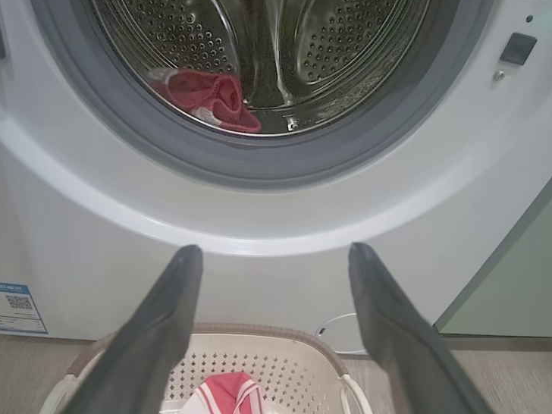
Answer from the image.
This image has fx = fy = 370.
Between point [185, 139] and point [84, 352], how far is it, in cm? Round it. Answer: 25 cm.
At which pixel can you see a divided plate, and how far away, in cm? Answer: No divided plate in view.
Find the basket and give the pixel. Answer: [286, 371]
